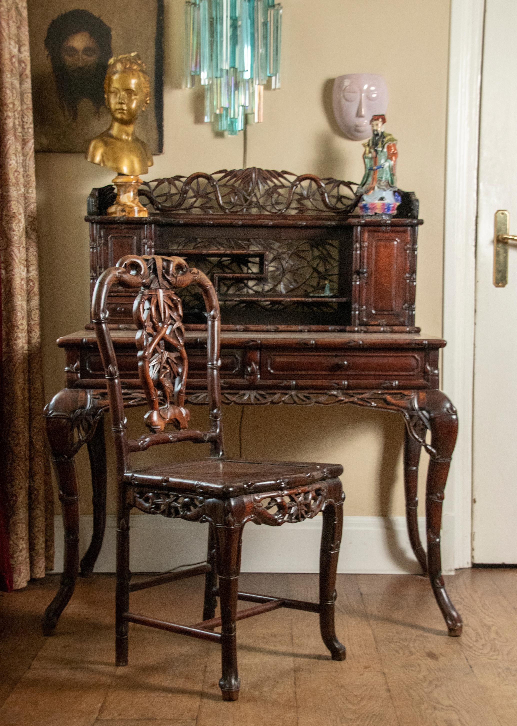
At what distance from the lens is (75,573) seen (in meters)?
2.10

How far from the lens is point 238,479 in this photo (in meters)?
1.66

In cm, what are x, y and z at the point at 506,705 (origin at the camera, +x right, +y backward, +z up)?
(57, -166, -79)

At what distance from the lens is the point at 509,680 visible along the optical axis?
5.83 feet

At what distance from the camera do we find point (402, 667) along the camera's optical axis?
6.03 feet

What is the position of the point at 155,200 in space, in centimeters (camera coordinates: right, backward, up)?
(-35, -246, 56)

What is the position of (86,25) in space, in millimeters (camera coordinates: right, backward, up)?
(-600, -2502, 1178)

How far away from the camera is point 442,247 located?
258cm

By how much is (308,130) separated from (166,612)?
66.8 inches

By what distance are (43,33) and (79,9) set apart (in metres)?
0.15

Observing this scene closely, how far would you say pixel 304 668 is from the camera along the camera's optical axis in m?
1.82

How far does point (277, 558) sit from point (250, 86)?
1682mm

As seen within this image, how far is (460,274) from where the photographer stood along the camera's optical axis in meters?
2.60

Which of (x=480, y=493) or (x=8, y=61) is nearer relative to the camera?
(x=8, y=61)

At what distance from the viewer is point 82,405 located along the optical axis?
2014 millimetres

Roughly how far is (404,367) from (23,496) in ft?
4.31

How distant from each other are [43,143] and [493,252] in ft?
5.44

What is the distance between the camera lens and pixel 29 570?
95.6 inches

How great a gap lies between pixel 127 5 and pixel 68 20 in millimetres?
211
